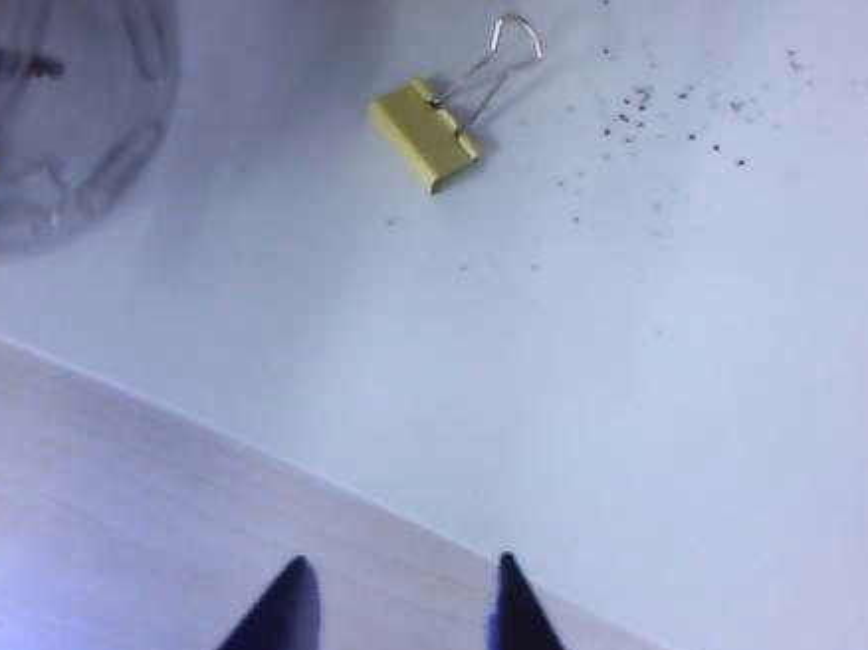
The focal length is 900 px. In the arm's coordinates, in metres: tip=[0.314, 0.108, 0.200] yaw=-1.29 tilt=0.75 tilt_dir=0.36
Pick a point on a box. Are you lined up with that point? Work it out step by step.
Box: at (10, 82)
Where the gripper would land if it went straight down: (497, 472)
Gap right in the image ≈ -0.129 m
Gap up in the image ≈ 0.095 m
Image right, in the arm's axes = (cos(yaw), sin(yaw)) = (cos(-1.29), sin(-1.29)) = (0.277, -0.961)
Image up, in the arm's axes = (-sin(yaw), cos(yaw)) = (0.961, 0.277)
Move = gap right · image right + gap up · image up = -0.129 · (0.277, -0.961) + 0.095 · (0.961, 0.277) = (0.056, 0.150) m
Target = tip + move = (0.314, 0.108) + (0.056, 0.150) = (0.370, 0.258) m
Length of the move = √(0.056² + 0.150²) = 0.160 m
Lined up (within 0.02 m)? 0.160 ≥ 0.02, so no
